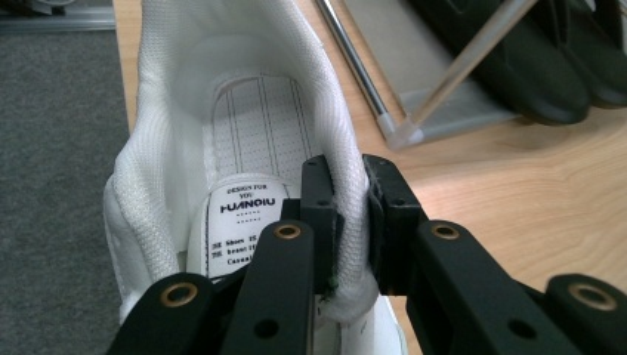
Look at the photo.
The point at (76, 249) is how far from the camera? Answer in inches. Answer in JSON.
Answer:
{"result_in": 30.5}
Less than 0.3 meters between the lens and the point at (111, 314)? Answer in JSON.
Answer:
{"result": false}
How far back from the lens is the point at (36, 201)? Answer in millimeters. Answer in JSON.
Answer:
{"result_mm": 794}
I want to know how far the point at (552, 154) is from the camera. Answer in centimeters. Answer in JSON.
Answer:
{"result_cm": 28.9}
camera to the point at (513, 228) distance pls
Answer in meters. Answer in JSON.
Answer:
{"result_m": 0.241}
